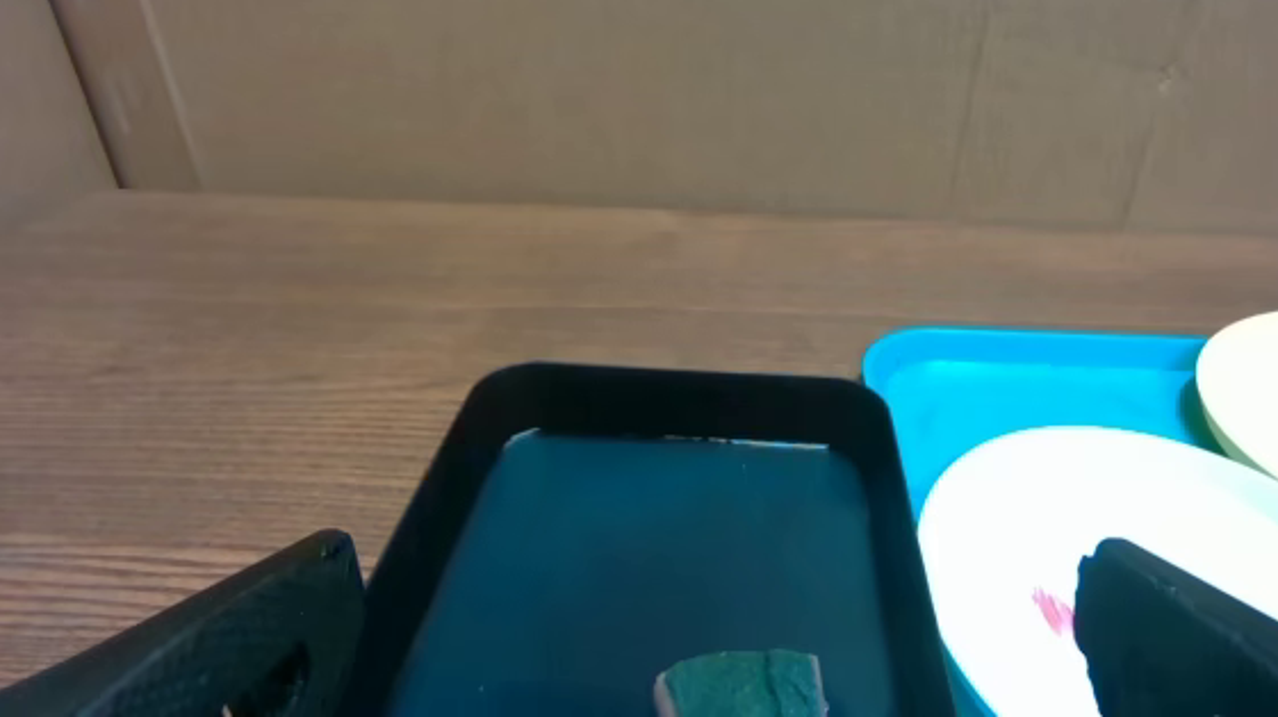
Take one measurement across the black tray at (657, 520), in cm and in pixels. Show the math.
Actual size ~ 19.4 cm
Opposite edges: (392, 540), (914, 540)
Size in pixels = 914 - 392 = 522 px
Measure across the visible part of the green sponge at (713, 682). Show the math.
Actual size ~ 5.0 cm
Opposite edges: (657, 682), (818, 682)
Size in pixels = 818 - 657 = 161 px
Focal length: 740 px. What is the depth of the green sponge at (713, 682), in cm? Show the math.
Distance = focal length * actual size / size in pixels = 740 * 5.0 / 161 = 23.0 cm
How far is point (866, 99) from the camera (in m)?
0.574
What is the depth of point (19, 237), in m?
0.543
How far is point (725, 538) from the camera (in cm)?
31.3
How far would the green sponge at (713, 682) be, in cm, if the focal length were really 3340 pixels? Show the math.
Distance = focal length * actual size / size in pixels = 3340 * 5.0 / 161 = 103.7 cm
